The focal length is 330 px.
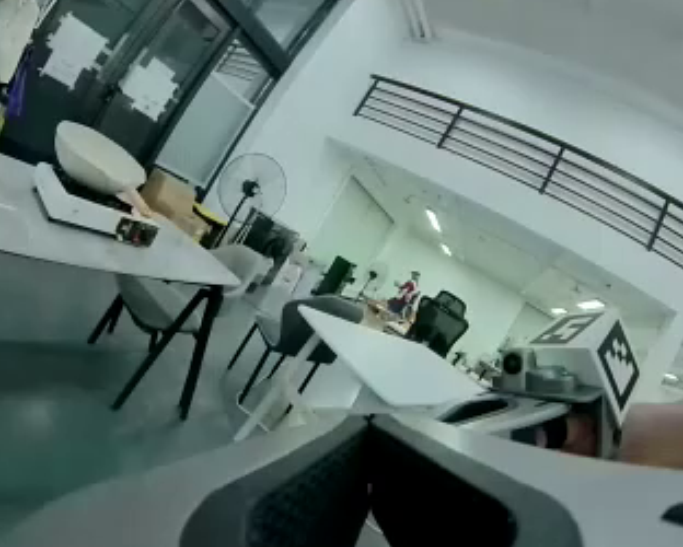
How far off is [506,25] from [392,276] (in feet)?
15.914

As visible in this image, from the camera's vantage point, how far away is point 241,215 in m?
3.940

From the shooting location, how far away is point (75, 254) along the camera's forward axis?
25.18 inches

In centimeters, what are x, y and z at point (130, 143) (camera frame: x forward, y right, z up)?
(300.1, -220.3, 132.2)

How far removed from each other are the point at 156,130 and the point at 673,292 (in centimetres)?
598.8

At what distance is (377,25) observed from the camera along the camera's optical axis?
165.68 inches

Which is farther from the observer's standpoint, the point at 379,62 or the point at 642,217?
the point at 379,62

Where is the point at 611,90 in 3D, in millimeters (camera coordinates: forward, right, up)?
(3263, 3606, 2455)

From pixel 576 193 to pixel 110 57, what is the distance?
16.861ft

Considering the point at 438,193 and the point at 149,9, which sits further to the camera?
the point at 438,193

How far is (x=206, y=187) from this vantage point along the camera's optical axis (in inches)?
161.31

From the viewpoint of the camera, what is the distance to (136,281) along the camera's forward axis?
53.26 inches

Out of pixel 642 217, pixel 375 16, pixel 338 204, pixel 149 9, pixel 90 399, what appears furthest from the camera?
pixel 338 204

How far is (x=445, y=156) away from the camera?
4.063m

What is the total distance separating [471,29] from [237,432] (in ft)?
18.782

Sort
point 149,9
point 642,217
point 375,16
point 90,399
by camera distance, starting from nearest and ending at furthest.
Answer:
point 90,399 → point 149,9 → point 642,217 → point 375,16

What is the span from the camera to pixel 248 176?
3.553m

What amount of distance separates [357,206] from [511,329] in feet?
12.501

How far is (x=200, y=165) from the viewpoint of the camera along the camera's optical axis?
3880 millimetres

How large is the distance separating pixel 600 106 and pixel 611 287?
2.433 m

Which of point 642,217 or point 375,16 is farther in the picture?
point 375,16

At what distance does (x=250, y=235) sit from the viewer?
3.950 metres

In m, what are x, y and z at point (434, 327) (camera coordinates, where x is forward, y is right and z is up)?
(2.902, 0.836, -0.491)
